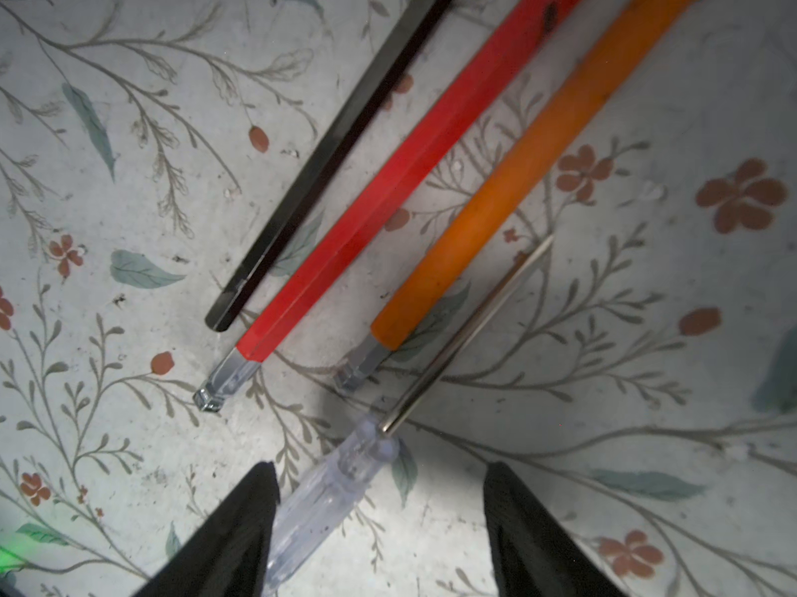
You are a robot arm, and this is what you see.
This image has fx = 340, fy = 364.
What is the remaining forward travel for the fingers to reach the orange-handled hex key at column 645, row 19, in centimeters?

About 2.8 cm, forward only.

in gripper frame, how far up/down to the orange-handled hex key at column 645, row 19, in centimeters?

The gripper should go 10.4 cm up.

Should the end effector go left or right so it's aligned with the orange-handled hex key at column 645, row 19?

From what I can see, right.

